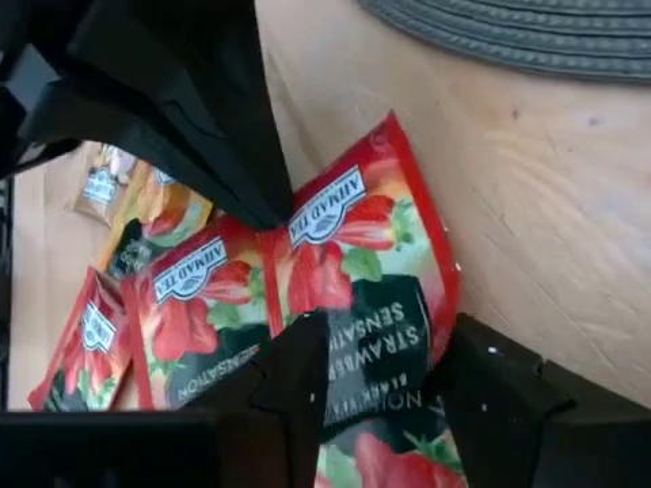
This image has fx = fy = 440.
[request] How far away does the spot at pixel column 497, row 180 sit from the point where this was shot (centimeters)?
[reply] 11.2 centimeters.
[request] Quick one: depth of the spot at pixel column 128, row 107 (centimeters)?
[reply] 13.0 centimeters.
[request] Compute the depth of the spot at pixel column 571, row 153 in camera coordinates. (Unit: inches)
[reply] 4.0 inches.
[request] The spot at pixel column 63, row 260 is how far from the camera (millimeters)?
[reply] 250 millimeters.
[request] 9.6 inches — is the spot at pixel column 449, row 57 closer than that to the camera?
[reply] Yep.
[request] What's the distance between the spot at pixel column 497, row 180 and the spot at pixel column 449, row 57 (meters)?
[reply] 0.044 meters.
